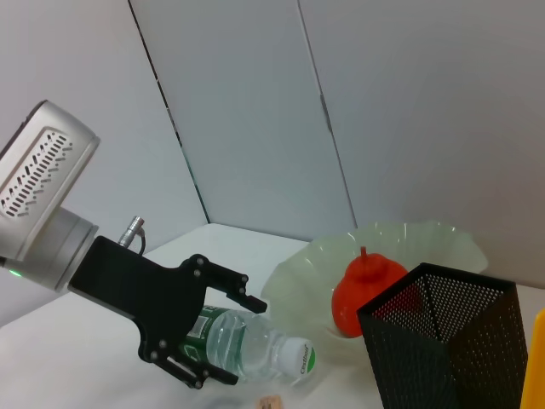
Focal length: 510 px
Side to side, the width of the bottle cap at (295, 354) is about three centimetres.
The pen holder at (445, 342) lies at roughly twenty-eight centimetres from the camera.
